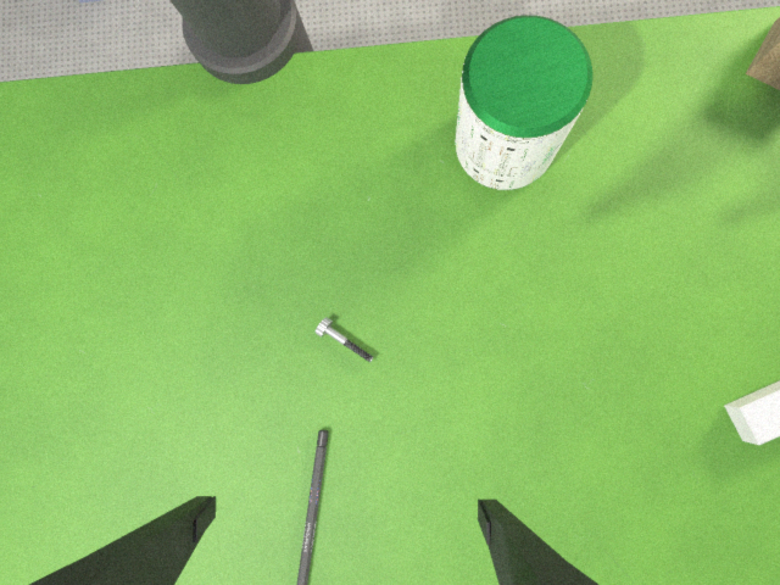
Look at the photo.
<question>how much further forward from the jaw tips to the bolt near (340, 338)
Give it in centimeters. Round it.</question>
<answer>approximately 28 cm</answer>
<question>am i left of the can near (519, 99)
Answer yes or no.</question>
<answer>yes</answer>
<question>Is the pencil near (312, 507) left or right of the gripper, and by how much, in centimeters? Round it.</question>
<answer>left 4 cm</answer>
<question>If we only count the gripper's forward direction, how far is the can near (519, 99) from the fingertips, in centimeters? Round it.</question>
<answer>approximately 19 cm</answer>
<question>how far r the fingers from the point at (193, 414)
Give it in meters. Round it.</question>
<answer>approximately 0.32 m</answer>
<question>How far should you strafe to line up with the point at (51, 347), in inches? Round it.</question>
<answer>left 10 in</answer>
